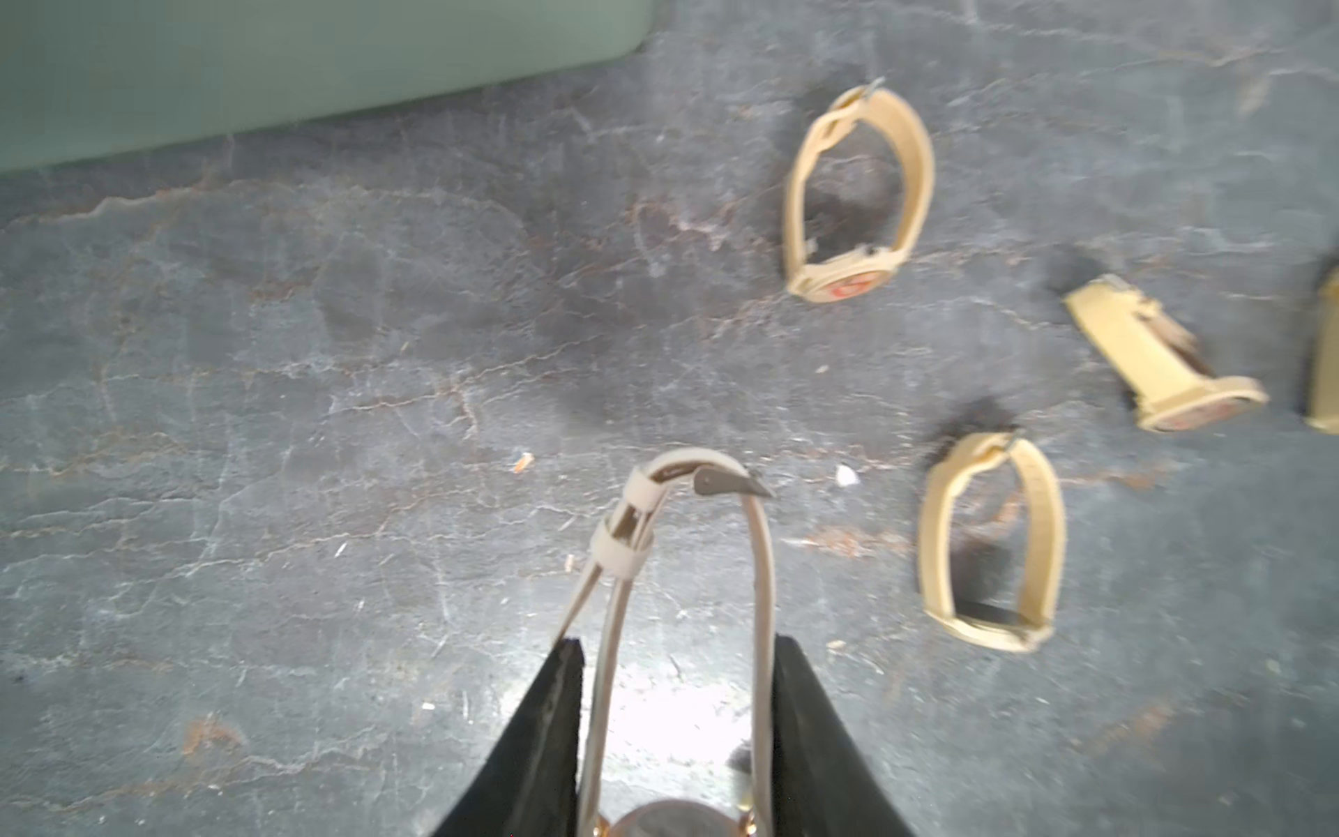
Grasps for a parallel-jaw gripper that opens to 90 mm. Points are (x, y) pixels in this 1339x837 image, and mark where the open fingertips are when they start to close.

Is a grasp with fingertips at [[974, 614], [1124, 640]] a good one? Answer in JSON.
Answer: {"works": false, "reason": "finger_hits_object"}

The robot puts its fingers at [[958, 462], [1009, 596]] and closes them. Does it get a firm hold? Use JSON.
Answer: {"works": false, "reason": "too_narrow"}

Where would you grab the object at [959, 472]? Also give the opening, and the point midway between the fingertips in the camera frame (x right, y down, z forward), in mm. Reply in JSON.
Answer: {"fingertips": [[888, 511], [1064, 558]], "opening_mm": 80, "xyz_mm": [122, 49, 188]}

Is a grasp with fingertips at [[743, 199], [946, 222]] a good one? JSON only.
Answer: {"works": true}

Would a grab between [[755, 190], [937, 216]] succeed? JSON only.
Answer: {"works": true}

